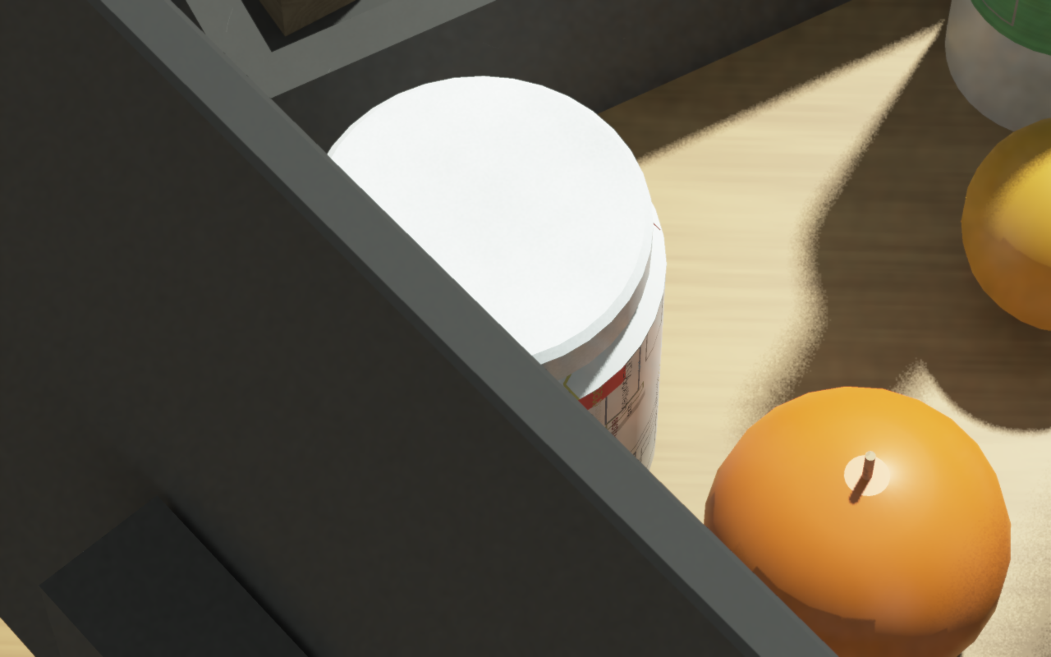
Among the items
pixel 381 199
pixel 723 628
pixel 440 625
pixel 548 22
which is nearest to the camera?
pixel 723 628

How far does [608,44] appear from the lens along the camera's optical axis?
2.994ft

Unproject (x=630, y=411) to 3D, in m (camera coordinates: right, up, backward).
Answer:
(0.025, -0.020, -0.823)

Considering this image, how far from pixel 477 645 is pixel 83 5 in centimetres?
10.7

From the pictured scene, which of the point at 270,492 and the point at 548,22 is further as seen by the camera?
the point at 548,22

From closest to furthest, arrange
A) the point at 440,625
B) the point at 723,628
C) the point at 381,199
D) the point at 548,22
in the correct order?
1. the point at 723,628
2. the point at 440,625
3. the point at 381,199
4. the point at 548,22

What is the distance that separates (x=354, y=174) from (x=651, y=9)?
0.140 m

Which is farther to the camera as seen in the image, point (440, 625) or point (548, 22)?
point (548, 22)

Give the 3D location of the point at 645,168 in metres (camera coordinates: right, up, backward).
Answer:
(0.033, 0.044, -0.931)

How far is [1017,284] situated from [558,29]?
0.451ft

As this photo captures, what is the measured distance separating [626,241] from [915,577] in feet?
0.344

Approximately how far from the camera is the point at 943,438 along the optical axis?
818mm

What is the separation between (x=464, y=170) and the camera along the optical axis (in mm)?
801

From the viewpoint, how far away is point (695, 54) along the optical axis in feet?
3.083

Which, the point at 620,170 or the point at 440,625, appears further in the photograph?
the point at 620,170

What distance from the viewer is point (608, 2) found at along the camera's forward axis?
895 millimetres

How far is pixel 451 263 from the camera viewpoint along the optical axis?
2.587 feet

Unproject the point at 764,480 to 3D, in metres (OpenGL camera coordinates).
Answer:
(0.057, -0.036, -0.813)

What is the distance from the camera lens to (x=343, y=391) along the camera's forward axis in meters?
0.451

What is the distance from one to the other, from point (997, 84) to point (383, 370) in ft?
1.697

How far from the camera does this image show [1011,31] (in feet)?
2.952

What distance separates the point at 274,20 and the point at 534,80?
0.282 ft

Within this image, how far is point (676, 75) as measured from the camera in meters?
0.944
